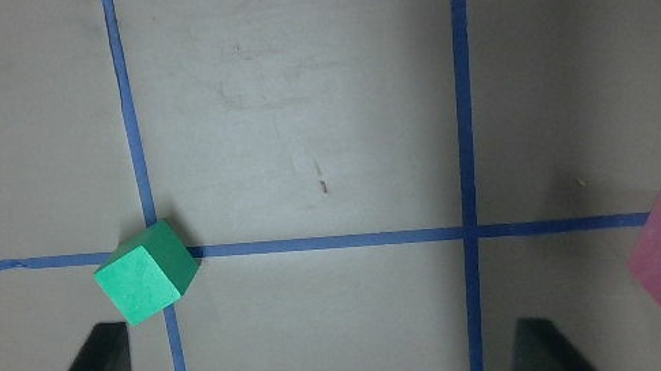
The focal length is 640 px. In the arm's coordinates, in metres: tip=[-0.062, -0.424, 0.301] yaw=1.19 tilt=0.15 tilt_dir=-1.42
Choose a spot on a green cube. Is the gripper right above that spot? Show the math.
Green cube: at (150, 269)
Going straight down, the gripper lands at: (357, 110)
Gap right in the image ≈ -0.141 m
Gap up in the image ≈ -0.106 m
Image right, in the arm's axes = (cos(yaw), sin(yaw)) = (cos(1.19), sin(1.19)) = (0.372, 0.928)
Image up, in the arm's axes = (-sin(yaw), cos(yaw)) = (-0.928, 0.372)
Move = gap right × image right + gap up × image up = -0.141 × (0.372, 0.928) + (-0.106) × (-0.928, 0.372) = (0.046, -0.170) m
Goal = tip + move = (-0.062, -0.424) + (0.046, -0.170) = (-0.016, -0.594) m
Length of the move = √(0.046² + (-0.170)²) = 0.176 m
Lined up (within 0.02 m)? 0.176 ≥ 0.02, so no
